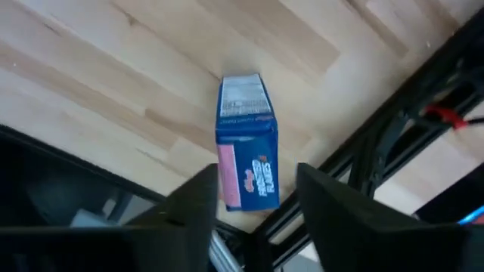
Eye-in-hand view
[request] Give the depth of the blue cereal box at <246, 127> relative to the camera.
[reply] 15.5 cm
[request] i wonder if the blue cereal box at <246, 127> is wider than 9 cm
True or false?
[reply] false
